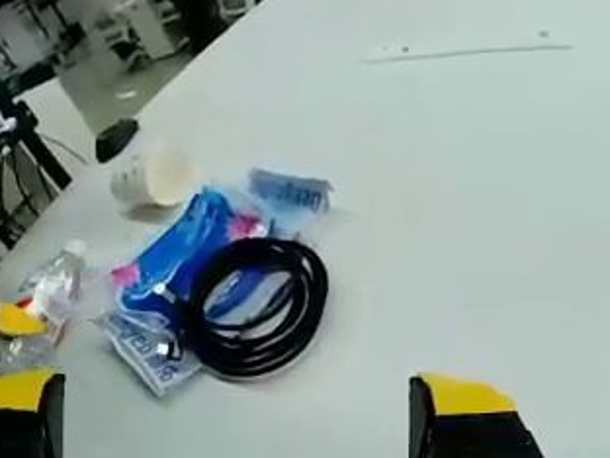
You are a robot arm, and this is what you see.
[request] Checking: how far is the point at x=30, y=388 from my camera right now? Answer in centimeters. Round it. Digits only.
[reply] 9
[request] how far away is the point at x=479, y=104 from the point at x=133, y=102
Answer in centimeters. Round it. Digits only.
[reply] 338
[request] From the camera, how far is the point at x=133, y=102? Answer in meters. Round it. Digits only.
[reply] 3.19
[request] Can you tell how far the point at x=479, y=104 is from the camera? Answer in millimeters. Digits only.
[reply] 387
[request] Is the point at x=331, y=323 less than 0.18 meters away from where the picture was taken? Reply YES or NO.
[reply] NO.
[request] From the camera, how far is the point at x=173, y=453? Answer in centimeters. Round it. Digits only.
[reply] 24
